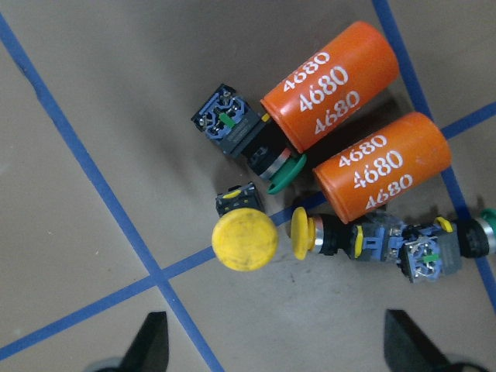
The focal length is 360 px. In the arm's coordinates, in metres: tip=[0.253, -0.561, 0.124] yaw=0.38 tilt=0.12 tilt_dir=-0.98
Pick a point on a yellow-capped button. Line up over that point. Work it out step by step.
Yellow-capped button: pixel (245, 239)
Going straight down, the gripper lands at: (268, 266)
Gap right in the picture ≈ -0.014 m
Gap up in the picture ≈ 0.017 m
Picture right, in the arm's axes = (cos(yaw), sin(yaw)) = (cos(0.38), sin(0.38)) = (0.929, 0.371)
Picture up, in the arm's axes = (-sin(yaw), cos(yaw)) = (-0.371, 0.929)
Move = gap right × picture right + gap up × picture up = -0.014 × (0.929, 0.371) + 0.017 × (-0.371, 0.929) = (-0.019, 0.011) m
Goal = tip + move = (0.253, -0.561) + (-0.019, 0.011) = (0.234, -0.550) m
Distance to move = √((-0.019)² + 0.011²) = 0.022 m
Lined up already (within 0.02 m)? 0.022 ≥ 0.02, so no
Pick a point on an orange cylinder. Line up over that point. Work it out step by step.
Orange cylinder: pixel (408, 151)
Going straight down, the gripper lands at: (268, 266)
Gap right in the picture ≈ 0.092 m
Gap up in the picture ≈ 0.063 m
Picture right, in the arm's axes = (cos(yaw), sin(yaw)) = (cos(0.38), sin(0.38)) = (0.929, 0.371)
Picture up, in the arm's axes = (-sin(yaw), cos(yaw)) = (-0.371, 0.929)
Move = gap right × picture right + gap up × picture up = 0.092 × (0.929, 0.371) + 0.063 × (-0.371, 0.929) = (0.062, 0.093) m
Goal = tip + move = (0.253, -0.561) + (0.062, 0.093) = (0.315, -0.468) m
Distance to move = √(0.062² + 0.093²) = 0.112 m
Lined up already (within 0.02 m)? 0.112 ≥ 0.02, so no
